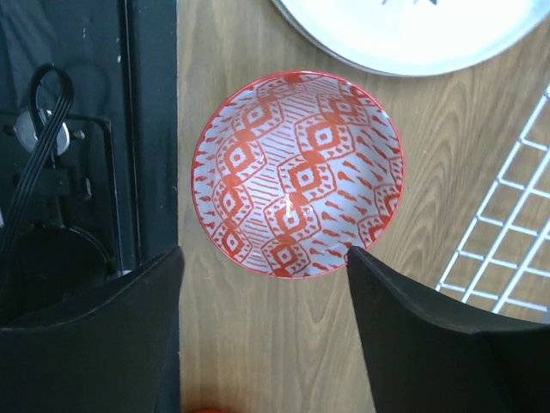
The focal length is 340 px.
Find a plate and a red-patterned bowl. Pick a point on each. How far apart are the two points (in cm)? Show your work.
Plate: at (400, 38), depth ≈ 19.5 cm
Red-patterned bowl: at (298, 161), depth ≈ 22.6 cm
Offset across the image ≈ 8.9 cm
Depth offset = 22.6 - 19.5 = 3.1 cm
Distance = sqrt(offset across the image^2 + depth offset^2) = sqrt(8.9^2 + 3.1^2) = 9.4 cm
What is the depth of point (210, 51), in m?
0.204
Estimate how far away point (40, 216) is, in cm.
21.9
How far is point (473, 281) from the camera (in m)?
0.286
